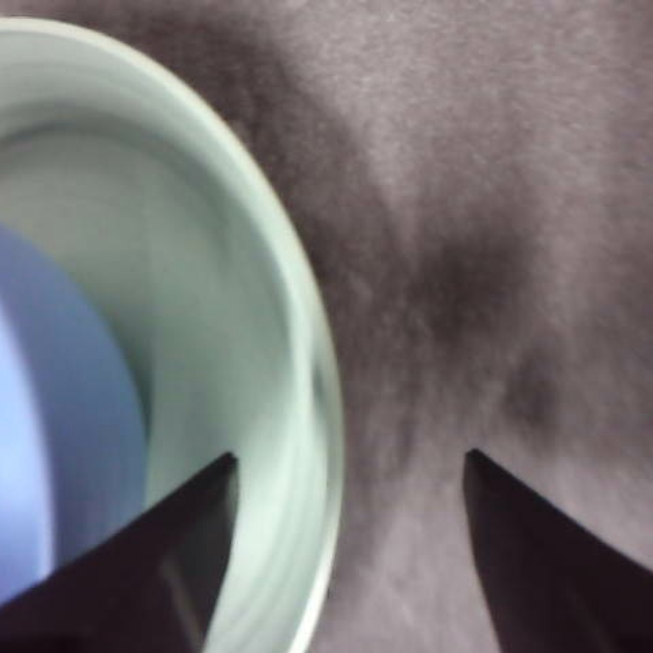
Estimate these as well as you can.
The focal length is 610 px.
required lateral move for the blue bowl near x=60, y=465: left
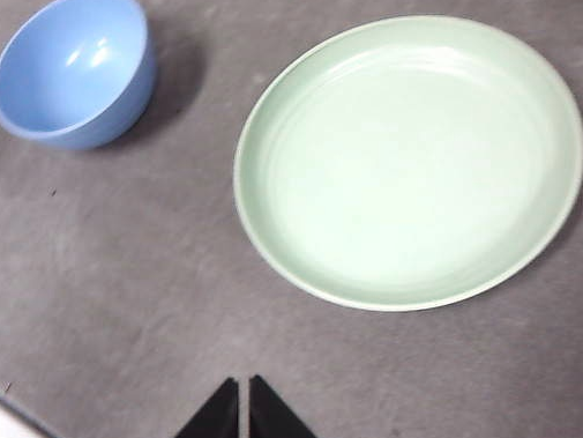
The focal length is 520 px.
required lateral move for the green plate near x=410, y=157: right
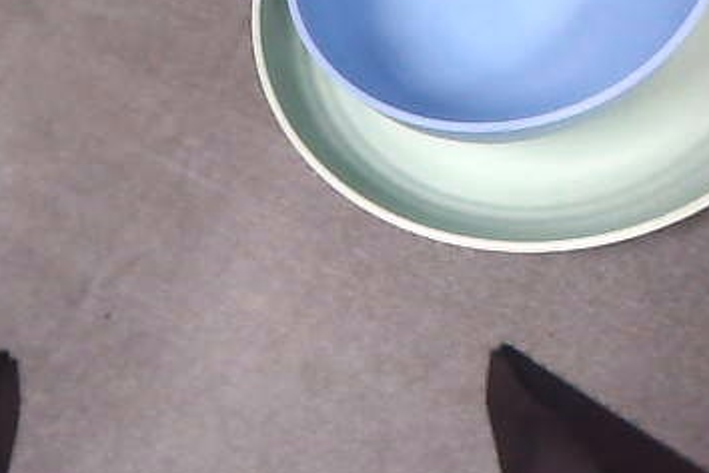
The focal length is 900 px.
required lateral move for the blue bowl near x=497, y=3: right
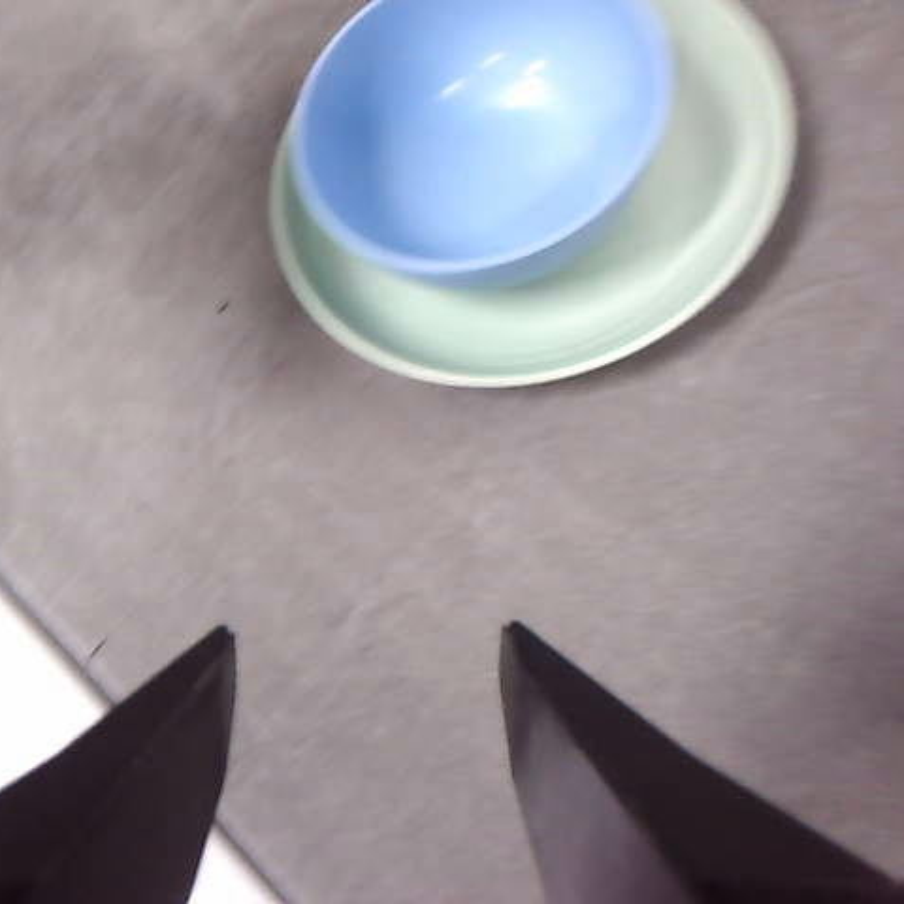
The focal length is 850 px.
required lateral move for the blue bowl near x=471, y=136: right
